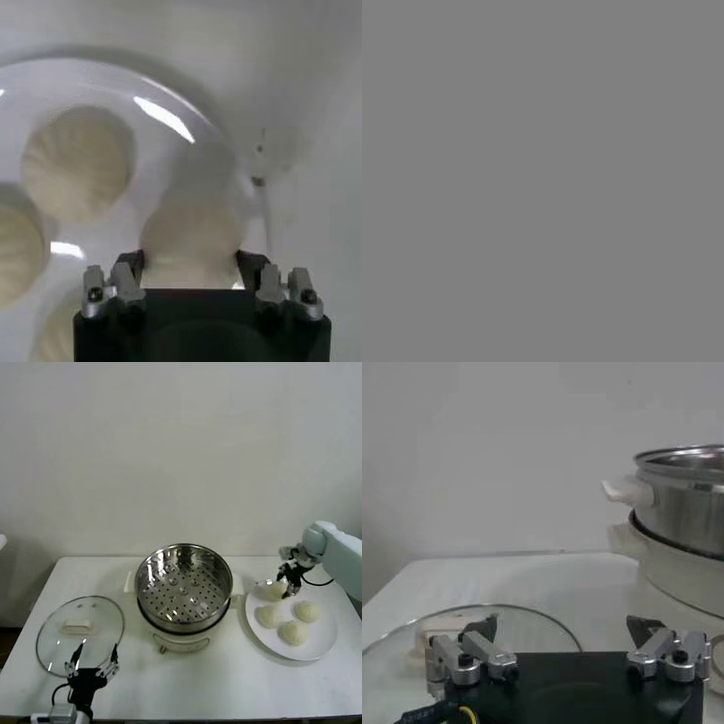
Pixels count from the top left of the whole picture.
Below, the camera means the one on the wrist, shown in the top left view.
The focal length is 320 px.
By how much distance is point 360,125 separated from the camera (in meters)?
0.34

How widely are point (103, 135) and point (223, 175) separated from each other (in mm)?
116

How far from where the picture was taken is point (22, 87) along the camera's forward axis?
0.26 meters

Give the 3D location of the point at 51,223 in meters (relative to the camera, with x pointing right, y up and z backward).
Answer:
(-0.115, -0.038, -0.283)

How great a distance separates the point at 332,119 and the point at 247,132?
9.7 centimetres

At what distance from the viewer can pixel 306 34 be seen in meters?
0.34

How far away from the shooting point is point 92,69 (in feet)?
0.91

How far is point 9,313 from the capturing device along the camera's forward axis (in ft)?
0.91

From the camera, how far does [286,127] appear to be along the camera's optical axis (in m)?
0.33

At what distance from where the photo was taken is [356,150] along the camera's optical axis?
0.34 m

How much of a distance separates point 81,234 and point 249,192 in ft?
0.54

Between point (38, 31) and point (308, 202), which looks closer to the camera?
point (38, 31)

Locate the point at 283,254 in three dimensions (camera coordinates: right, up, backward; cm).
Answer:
(10.4, -7.4, -32.6)

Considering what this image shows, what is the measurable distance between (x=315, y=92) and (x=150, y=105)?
0.18 meters

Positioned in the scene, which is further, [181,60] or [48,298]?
[181,60]

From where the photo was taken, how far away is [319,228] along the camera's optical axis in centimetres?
33.5

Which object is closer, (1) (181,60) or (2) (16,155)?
(2) (16,155)

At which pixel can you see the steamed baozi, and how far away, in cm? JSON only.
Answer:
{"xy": [77, 164], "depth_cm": 27.5}
